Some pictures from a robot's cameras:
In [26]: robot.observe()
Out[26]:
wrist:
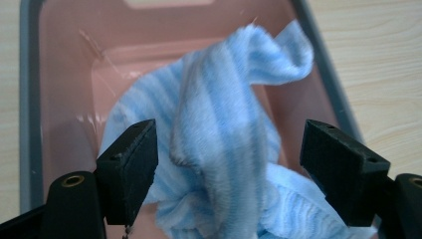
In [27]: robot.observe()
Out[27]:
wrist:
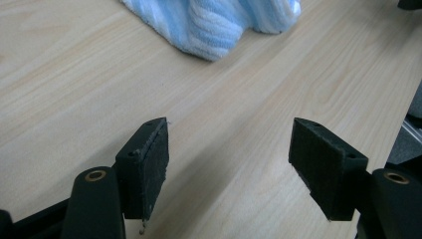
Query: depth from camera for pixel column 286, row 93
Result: 17.4 centimeters
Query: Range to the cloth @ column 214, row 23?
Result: 13.8 centimeters
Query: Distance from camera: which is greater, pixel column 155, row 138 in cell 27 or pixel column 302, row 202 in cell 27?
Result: pixel column 302, row 202 in cell 27
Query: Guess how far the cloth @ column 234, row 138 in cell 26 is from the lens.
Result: 13.2 centimeters
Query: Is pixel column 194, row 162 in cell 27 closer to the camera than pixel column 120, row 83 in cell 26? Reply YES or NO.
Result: YES
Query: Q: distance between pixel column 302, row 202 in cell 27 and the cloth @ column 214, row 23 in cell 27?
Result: 13.1 centimeters
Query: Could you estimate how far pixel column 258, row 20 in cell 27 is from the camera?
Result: 17.2 centimeters
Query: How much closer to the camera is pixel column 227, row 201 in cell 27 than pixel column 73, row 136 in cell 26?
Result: 2.3 centimeters
